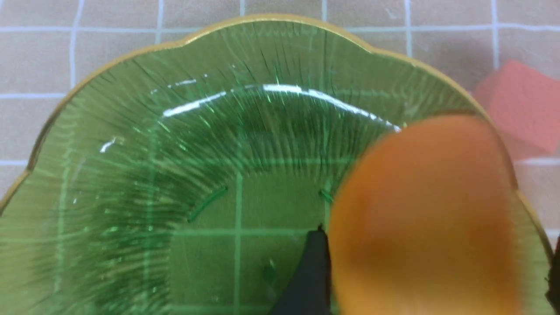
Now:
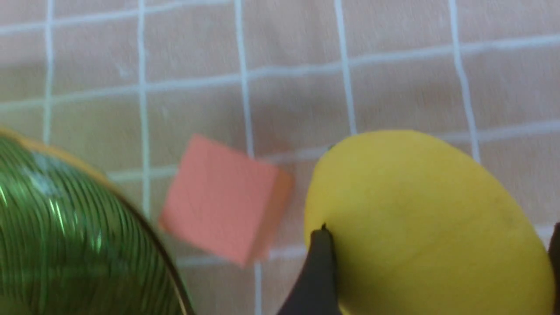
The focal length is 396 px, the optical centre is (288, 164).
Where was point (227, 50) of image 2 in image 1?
[480, 6]
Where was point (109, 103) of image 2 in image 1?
[379, 38]
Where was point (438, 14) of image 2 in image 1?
out of view
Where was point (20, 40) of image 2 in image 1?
out of view
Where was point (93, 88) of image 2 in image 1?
[366, 25]
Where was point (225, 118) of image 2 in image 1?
[479, 58]
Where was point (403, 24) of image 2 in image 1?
out of view
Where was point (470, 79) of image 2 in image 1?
out of view
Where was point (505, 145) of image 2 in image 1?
out of view
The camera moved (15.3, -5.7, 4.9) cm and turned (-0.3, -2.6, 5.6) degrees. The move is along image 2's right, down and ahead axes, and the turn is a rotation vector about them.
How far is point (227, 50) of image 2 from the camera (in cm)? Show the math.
In image 1: (480, 6)
Lens distortion: small
Corrected for the turn = (480, 6) rotated by (0.3, 2.6, -5.6) degrees = (486, -19)
Shift in x = 486 − 227 = 259 px
Pixels from centre = 486 − 288 = 198 px
Depth = (focal length × move right − pixels from centre × move ahead) ÷ shift = (396 × 15.3 − 198 × 4.9) ÷ 259 = (6058.8 − 970.2) ÷ 259 = 5088.6 ÷ 259 = 19.6 cm
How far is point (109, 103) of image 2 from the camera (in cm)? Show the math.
In image 1: (379, 38)
Lens distortion: small
Corrected for the turn = (379, 38) rotated by (0.3, 2.6, -5.6) degrees = (385, 25)
Shift in x = 385 − 109 = 276 px
Pixels from centre = 385 − 288 = 97 px
Depth = (focal length × move right − pixels from centre × move ahead) ÷ shift = (396 × 15.3 − 97 × 4.9) ÷ 276 = (6058.8 − 475.3) ÷ 276 = 5583.5 ÷ 276 = 20.2 cm
